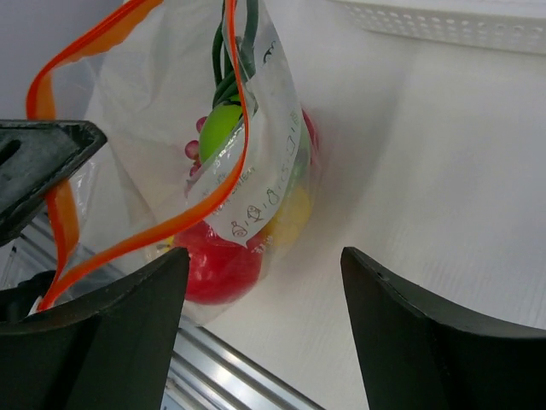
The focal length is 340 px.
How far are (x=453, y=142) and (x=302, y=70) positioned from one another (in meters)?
0.18

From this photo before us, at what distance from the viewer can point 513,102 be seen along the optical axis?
0.27 meters

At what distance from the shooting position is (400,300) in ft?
0.29

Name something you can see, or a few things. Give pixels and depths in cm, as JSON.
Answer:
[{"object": "bag", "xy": [264, 184], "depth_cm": 19.9}, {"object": "aluminium rail", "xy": [221, 376], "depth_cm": 37.0}, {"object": "red fruit", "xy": [217, 260], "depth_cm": 23.2}]

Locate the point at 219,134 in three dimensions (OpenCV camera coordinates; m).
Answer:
(-0.035, -0.049, 0.222)

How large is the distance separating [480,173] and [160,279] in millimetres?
276

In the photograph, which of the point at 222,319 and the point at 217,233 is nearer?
the point at 217,233

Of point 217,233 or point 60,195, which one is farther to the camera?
point 217,233

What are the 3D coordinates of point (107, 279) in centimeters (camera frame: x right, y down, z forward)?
(-24.1, 10.4, 48.3)

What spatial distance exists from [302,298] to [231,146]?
0.20m

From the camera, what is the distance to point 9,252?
611 millimetres

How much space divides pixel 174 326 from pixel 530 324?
0.27 metres

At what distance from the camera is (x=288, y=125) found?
0.646 feet

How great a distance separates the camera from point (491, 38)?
0.26m

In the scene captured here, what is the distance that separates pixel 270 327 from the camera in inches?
13.80

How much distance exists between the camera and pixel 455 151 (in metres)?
0.29

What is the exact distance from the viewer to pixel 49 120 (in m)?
0.17

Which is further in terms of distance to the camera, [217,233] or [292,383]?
[292,383]
